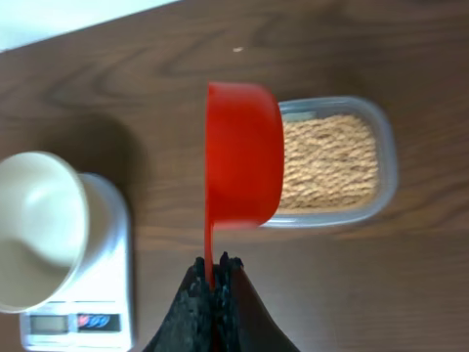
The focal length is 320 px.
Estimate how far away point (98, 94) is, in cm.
46.4
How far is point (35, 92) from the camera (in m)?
0.500
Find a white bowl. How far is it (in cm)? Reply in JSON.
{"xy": [25, 215], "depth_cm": 40.4}
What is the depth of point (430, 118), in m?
0.340
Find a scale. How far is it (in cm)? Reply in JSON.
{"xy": [82, 322], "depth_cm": 38.8}
